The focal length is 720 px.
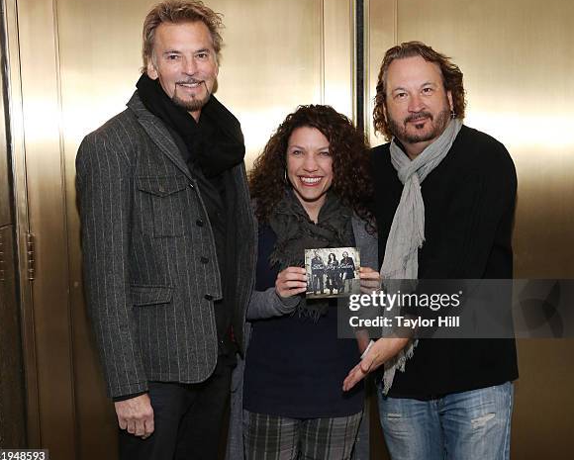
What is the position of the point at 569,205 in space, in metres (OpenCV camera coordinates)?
(1.25, -0.11, 3.22)

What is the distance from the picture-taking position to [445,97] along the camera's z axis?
7.87 feet

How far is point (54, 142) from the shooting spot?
3038 mm

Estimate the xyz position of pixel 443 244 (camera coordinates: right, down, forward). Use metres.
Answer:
(0.47, 0.04, 2.18)

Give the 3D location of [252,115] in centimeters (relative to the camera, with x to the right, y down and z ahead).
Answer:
(-15, -49, 312)

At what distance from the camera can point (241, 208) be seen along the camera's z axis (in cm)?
241

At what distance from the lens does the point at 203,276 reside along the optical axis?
2171 millimetres

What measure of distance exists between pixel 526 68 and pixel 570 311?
109cm

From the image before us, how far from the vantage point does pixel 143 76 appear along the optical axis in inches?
90.7

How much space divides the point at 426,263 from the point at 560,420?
1512mm

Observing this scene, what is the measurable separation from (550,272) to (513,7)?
1.17 metres

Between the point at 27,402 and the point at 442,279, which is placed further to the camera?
the point at 27,402

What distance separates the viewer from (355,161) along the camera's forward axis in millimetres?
2458

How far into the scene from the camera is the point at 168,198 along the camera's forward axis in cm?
214

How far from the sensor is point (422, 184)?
90.9 inches

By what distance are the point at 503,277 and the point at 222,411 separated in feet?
3.34

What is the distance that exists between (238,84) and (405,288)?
126 cm

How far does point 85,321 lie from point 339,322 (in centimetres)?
127

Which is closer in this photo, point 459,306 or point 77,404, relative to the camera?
point 459,306

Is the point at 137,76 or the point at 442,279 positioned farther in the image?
the point at 137,76

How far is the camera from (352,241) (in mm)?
2503
